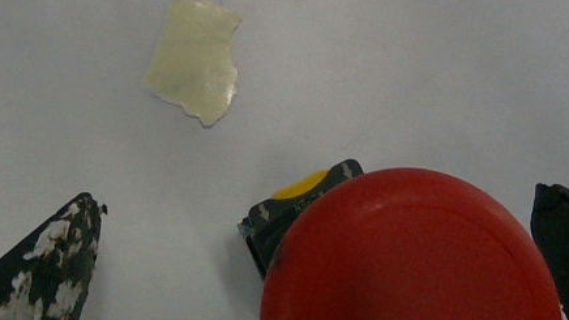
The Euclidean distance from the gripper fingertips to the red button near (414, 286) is 1.4 in.
